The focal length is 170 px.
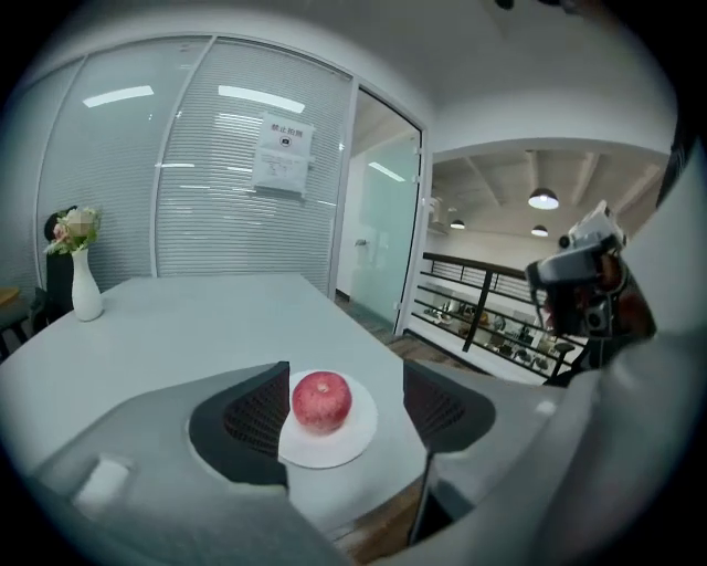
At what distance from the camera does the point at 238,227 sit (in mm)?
802

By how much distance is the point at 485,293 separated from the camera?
130.2 centimetres

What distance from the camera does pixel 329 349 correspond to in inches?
13.50

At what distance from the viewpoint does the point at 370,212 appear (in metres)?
2.16

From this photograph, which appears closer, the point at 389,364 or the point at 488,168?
the point at 389,364

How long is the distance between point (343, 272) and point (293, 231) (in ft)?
5.89

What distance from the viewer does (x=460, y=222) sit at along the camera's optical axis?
16.515 ft

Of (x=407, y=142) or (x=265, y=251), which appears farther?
(x=407, y=142)

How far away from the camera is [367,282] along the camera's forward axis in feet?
7.66

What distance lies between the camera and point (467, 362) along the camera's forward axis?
128.7 centimetres

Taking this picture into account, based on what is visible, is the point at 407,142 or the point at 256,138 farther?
the point at 407,142

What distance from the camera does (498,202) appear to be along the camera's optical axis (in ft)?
13.36

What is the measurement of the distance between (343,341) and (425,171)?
1946 millimetres

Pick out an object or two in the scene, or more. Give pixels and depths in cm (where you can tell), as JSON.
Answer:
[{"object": "red apple", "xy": [322, 401], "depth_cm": 14.4}, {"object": "small white plate", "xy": [333, 452]}]

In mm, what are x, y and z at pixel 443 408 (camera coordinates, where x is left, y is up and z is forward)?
(-37, -52, 53)

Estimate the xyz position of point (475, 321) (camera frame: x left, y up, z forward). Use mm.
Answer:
(-1181, -388, 1368)

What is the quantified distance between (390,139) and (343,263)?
1.93m

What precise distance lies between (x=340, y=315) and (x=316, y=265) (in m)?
0.69
